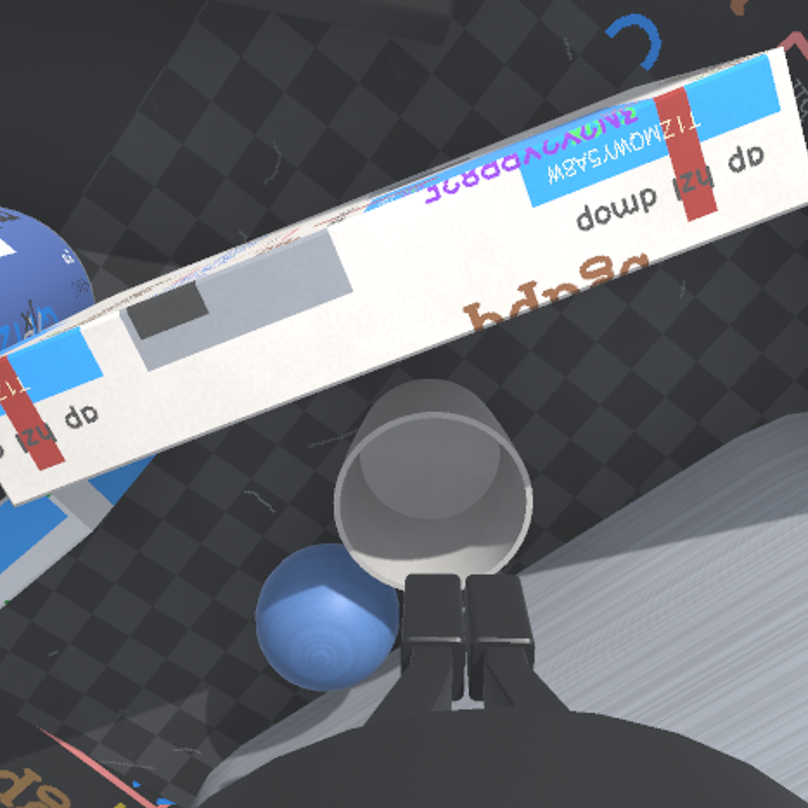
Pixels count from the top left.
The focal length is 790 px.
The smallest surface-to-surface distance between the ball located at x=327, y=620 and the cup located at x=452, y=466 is 1.0 cm.
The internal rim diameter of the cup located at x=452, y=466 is 4.8 cm.
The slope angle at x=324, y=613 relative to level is 35°.
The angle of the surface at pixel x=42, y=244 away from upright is 0°.
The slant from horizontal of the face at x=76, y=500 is 90°.
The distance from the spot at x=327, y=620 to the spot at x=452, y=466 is 5.8 cm.
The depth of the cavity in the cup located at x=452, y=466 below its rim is 3.6 cm.
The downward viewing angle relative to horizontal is 72°.
